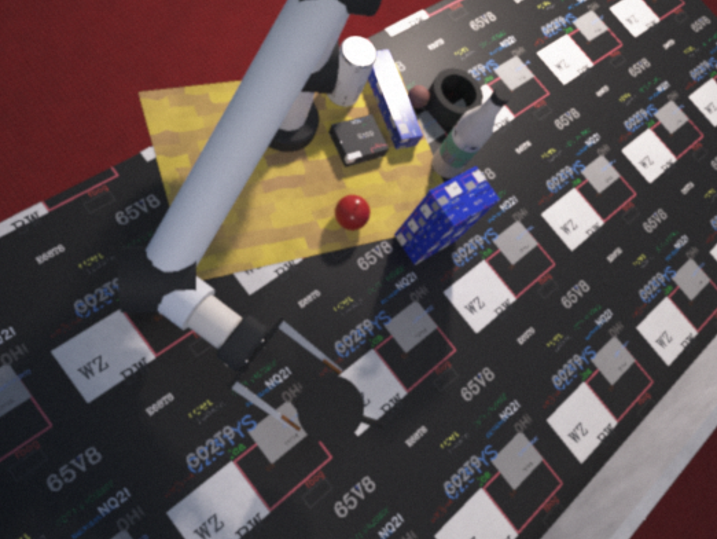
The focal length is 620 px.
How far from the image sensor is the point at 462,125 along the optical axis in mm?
1066

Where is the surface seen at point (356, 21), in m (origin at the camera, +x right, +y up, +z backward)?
(-0.007, 0.835, -2.089)

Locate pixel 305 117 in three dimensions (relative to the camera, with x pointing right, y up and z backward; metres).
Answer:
(-0.092, 0.264, -1.078)

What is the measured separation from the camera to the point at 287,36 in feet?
2.457

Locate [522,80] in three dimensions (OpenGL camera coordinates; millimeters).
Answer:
(354, 407, -1332)

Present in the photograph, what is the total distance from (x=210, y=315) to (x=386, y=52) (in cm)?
65.8

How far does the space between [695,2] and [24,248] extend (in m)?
1.659

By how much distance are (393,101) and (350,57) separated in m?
0.136

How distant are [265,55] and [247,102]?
60 millimetres

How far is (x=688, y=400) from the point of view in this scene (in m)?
1.062

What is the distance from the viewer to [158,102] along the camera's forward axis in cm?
107.6

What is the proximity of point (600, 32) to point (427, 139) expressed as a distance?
58.4cm

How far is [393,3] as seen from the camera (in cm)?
216.2

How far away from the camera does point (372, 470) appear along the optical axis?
95.9 centimetres

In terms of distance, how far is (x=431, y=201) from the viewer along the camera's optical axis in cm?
96.7

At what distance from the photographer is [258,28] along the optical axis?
196.9cm

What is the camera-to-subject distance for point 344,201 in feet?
3.448

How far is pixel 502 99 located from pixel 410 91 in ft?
0.856
